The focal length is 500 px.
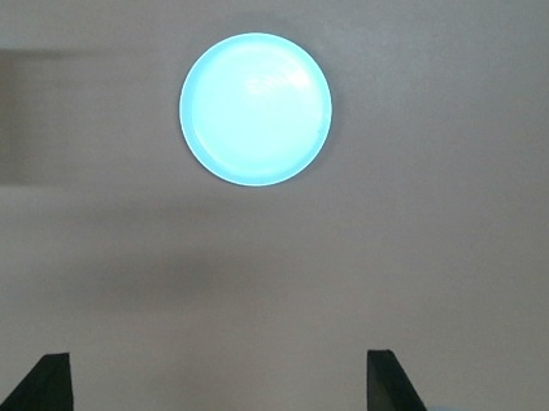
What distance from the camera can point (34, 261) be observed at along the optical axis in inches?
25.68

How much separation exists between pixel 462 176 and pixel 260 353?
0.350 m

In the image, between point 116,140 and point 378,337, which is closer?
point 116,140

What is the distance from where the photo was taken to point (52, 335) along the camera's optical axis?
2.204 ft

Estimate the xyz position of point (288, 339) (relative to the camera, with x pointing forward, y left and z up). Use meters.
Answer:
(0.679, -0.018, -0.177)

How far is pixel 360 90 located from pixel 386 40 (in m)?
0.067

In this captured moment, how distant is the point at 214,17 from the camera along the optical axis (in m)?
0.601

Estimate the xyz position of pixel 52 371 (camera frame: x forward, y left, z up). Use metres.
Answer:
(0.137, 0.061, -0.046)

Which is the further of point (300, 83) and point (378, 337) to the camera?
point (378, 337)

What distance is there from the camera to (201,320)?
672 millimetres

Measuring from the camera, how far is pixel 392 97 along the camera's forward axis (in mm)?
623

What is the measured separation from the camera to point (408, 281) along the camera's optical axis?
66.7 centimetres

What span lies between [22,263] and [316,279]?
387 millimetres

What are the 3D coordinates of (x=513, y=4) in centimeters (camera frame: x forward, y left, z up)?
(60.5, -28.9, 24.4)

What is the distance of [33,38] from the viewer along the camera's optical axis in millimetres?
600

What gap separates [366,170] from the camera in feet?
2.099

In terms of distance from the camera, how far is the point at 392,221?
0.652 metres

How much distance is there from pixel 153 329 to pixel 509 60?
1.867 feet

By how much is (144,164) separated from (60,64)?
16.3 centimetres

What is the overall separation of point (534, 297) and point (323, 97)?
381mm

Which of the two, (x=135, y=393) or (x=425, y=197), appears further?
(x=135, y=393)
